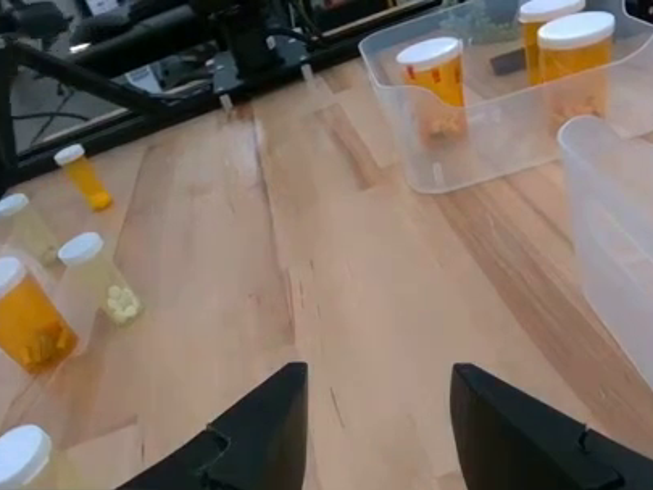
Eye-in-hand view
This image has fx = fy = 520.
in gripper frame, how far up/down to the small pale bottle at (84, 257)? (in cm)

3.6 cm down

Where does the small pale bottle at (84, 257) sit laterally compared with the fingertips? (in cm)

16.6 cm to the left

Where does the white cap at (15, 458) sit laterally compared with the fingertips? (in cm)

13.1 cm to the left

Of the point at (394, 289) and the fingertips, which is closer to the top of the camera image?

the point at (394, 289)

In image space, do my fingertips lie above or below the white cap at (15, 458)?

above

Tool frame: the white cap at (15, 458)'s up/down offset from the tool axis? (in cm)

7.1 cm down

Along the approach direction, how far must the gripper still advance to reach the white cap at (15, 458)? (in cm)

6.4 cm

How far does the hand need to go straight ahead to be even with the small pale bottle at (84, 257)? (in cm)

21.1 cm

